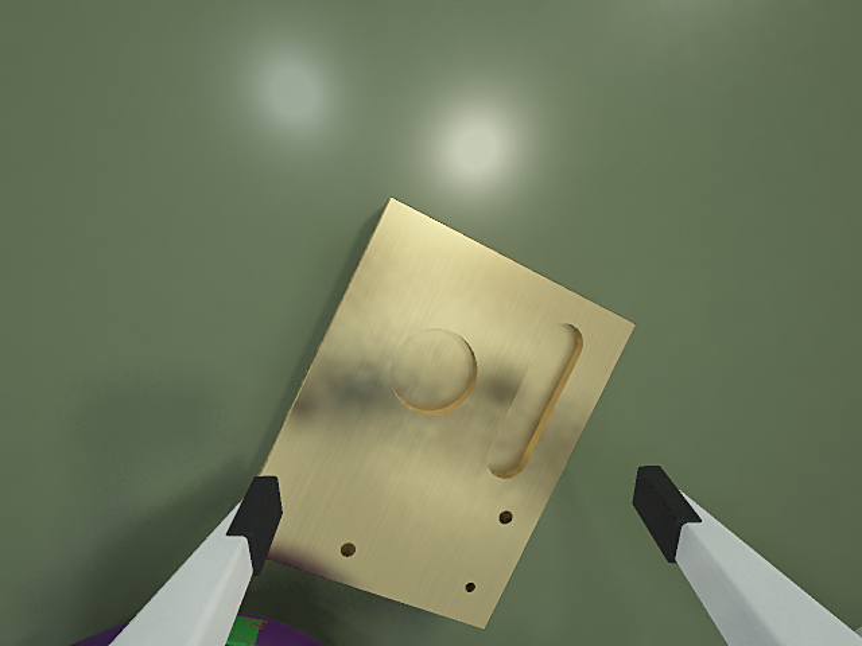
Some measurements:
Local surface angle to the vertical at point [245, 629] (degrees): 13 deg
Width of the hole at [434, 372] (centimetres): 3 cm
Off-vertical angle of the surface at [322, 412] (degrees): 90 deg
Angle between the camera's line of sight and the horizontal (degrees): 78 deg
